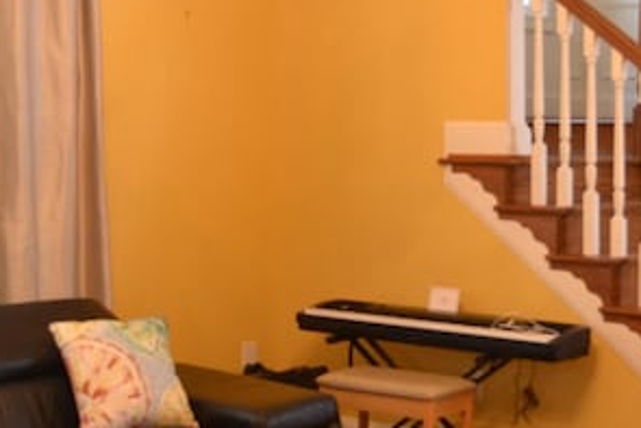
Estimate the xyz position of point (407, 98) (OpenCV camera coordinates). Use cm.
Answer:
(36, -48, 554)

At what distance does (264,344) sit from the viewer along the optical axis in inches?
237

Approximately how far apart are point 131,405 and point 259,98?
2.01 m

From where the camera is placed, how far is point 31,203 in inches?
192

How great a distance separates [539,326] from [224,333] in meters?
1.54

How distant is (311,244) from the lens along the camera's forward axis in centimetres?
591

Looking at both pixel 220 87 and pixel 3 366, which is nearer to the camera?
pixel 3 366

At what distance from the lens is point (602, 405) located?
5.02 meters

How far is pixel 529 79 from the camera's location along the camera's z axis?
716 centimetres

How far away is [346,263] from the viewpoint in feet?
19.0

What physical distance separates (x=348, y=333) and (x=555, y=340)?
35.5 inches

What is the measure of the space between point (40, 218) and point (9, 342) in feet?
2.20

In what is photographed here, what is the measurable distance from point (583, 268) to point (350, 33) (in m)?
1.47

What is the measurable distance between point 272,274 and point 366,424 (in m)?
1.08

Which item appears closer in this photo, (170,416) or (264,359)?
(170,416)

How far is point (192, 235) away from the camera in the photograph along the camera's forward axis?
5685mm

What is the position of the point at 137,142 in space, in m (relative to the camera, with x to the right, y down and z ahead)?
(-0.75, -0.30, 5.43)

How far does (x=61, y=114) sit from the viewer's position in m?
4.98

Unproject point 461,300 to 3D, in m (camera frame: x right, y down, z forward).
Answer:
(0.57, 0.35, 5.39)

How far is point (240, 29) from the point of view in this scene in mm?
5831
